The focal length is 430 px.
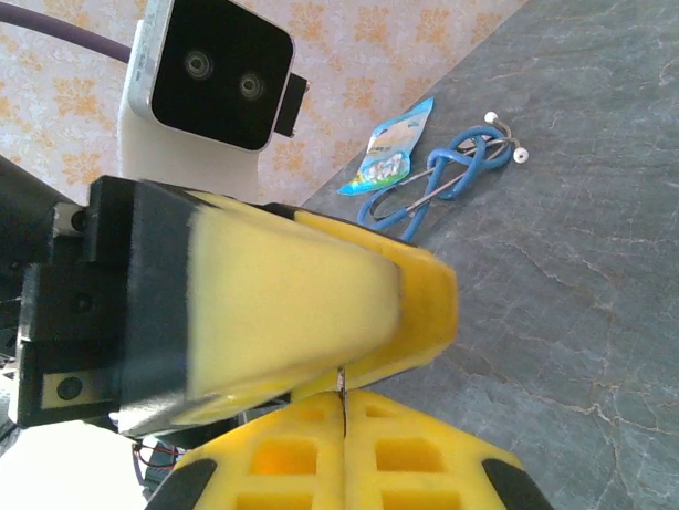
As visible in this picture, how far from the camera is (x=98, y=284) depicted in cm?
11.6

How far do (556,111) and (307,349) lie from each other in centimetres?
42.2

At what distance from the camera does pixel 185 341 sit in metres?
0.07

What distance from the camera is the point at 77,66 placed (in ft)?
1.72

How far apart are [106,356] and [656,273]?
300mm

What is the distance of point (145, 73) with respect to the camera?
0.12 meters

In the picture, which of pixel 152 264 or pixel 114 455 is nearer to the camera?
pixel 152 264

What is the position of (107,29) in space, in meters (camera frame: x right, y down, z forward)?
(-0.279, -0.272, 0.516)

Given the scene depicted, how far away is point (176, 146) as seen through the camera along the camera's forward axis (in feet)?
0.46

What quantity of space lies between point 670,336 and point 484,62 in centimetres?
41.2

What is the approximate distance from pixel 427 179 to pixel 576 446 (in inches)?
10.95

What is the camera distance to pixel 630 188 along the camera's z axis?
308 millimetres

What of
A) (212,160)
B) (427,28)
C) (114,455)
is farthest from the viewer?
(427,28)

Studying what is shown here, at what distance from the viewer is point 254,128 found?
147 millimetres

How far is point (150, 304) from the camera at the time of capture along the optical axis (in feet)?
0.29

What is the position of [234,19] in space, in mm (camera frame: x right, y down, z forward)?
(-32, -71, 130)

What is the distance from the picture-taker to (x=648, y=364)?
0.786 ft

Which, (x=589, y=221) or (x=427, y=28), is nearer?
(x=589, y=221)

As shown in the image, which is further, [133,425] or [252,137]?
[252,137]

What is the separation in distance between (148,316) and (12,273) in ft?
0.36

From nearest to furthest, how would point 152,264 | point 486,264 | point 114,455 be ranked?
point 152,264, point 486,264, point 114,455

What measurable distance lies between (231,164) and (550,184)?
30.1 centimetres

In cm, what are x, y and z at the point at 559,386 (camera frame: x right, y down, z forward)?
(13.5, 8.1, 26.3)
